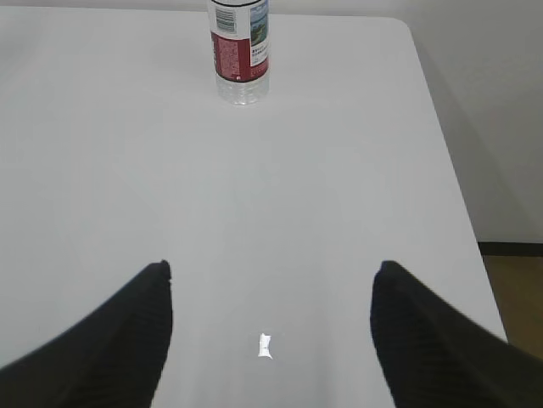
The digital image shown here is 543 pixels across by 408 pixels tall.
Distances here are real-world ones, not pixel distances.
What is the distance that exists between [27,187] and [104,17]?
30.7 centimetres

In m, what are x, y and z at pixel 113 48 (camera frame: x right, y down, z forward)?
(-0.211, -0.185, 0.554)

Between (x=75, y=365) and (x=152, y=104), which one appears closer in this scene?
(x=75, y=365)

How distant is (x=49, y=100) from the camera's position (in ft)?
1.603

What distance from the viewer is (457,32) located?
63.5cm

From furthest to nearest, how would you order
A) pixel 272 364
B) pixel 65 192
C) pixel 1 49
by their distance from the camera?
1. pixel 1 49
2. pixel 65 192
3. pixel 272 364

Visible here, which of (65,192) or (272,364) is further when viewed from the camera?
(65,192)

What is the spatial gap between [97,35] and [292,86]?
280 mm

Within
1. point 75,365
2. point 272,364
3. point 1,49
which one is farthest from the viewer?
point 1,49

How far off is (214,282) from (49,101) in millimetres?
308

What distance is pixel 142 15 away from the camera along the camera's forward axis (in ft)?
1.981

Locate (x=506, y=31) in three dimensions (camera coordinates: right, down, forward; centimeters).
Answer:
(34.8, -23.5, 62.5)

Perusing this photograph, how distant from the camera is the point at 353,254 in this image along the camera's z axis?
0.370m

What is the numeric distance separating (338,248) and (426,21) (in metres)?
0.425

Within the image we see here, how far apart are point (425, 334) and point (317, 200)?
0.321 metres

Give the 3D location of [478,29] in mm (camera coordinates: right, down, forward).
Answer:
(307, -238, 628)

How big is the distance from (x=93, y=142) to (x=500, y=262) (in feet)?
3.894

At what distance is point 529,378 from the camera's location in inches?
2.66

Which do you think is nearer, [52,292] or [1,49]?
[52,292]

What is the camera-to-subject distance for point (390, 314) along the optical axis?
0.104 m

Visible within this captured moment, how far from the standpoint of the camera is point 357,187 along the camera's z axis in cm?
41.8

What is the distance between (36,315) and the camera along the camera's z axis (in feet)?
1.086

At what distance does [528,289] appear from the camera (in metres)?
1.189
